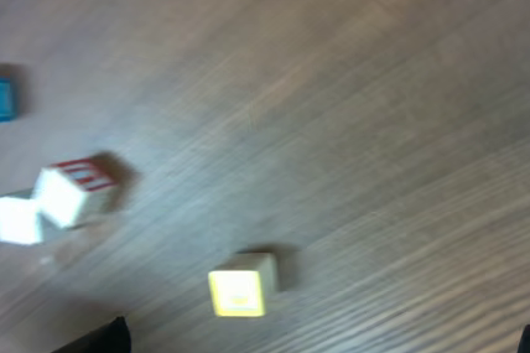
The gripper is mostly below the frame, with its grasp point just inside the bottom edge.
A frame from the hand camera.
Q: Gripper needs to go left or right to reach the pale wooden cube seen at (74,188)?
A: Left.
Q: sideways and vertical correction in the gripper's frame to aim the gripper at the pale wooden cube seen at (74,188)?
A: Left: 6.1in; down: 1.1in.
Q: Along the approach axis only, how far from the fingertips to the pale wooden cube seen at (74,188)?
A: 6.0in.
